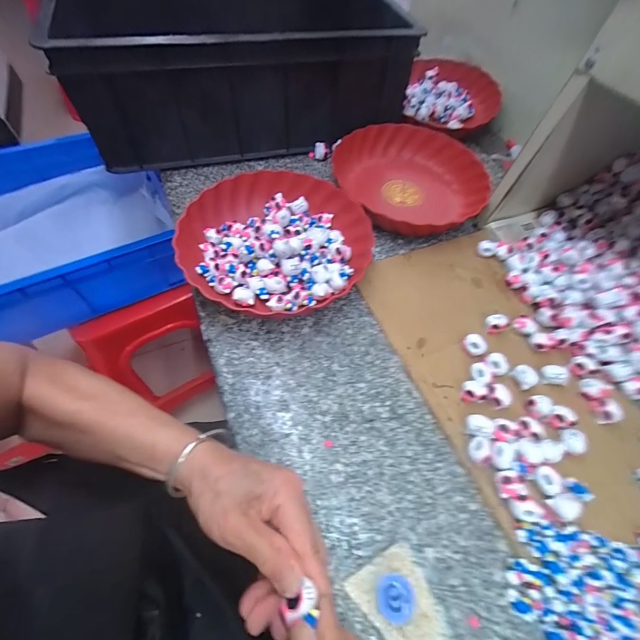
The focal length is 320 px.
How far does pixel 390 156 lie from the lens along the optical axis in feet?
1.88

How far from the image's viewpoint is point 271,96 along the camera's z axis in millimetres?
485

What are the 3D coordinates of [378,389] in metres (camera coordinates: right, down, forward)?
(0.067, 0.079, 0.362)

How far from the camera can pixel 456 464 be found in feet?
1.07

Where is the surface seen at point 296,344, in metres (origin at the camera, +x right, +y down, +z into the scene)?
(-0.028, 0.029, 0.383)

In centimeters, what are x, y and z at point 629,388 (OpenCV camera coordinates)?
(34.9, 7.8, 35.9)

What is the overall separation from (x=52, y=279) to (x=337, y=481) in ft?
1.96

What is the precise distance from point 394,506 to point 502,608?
0.370 ft

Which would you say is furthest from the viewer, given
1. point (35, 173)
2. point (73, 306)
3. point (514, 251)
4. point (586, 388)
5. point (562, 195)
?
point (35, 173)

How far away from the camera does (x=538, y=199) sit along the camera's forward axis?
0.48 metres

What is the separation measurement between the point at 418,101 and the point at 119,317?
2.494ft

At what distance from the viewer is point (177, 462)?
243mm

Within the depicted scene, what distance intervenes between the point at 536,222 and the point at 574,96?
7.83 inches

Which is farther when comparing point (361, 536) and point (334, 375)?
point (334, 375)

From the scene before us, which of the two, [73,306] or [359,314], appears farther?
[73,306]

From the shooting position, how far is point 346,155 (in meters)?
0.53

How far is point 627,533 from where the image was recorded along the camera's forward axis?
0.30m

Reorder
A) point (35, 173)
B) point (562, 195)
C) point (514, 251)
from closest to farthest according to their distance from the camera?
1. point (514, 251)
2. point (562, 195)
3. point (35, 173)

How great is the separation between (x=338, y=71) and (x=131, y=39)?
0.914ft

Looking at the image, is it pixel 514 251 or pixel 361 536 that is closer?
pixel 361 536

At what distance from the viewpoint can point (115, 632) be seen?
7.23 inches

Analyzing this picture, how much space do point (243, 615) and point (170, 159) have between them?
604mm

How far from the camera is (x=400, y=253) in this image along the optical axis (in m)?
0.47
